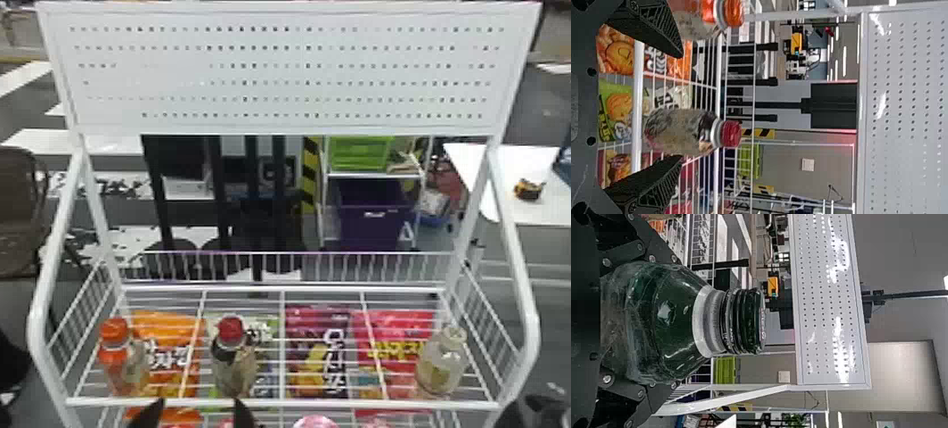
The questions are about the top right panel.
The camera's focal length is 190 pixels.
Measured along its longest side, the red-capped bottle @ [684, 132] is about 132mm.
A grasp on the red-capped bottle @ [684, 132] requires a jaw opening of about 65mm.
The red-capped bottle @ [684, 132] sits 245mm from the camera.
